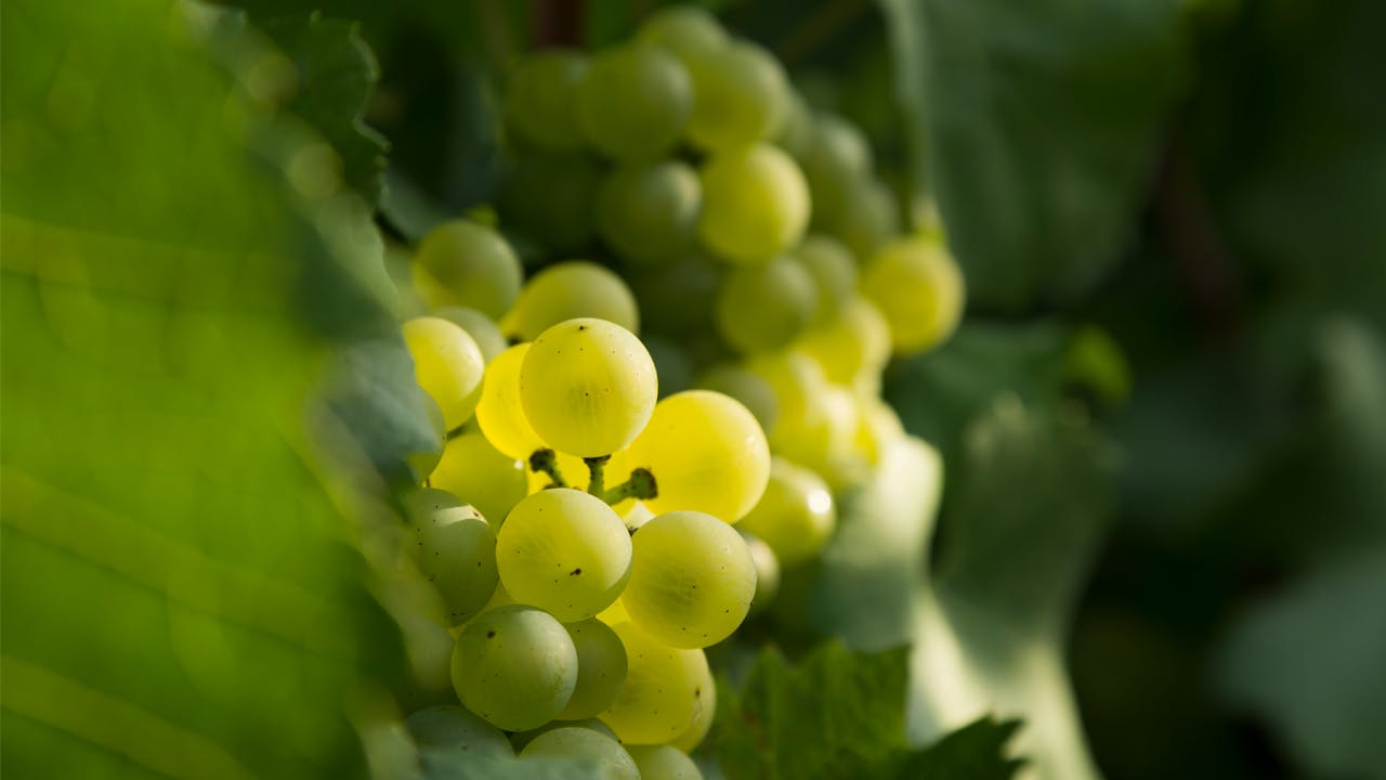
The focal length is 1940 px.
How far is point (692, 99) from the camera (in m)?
0.257
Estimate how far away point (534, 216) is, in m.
0.255
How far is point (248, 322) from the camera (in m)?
0.150
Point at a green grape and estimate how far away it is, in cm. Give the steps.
Location: (703, 455)
Edges: (650, 423), (762, 490)
Apparent size = sqrt((762 - 650)^2 + (490 - 423)^2) = 131 px
Real size ≈ 1.4 cm
Distance from the camera = focal length * real size / apparent size = 1940 * 1.4 / 131 = 20.7 cm
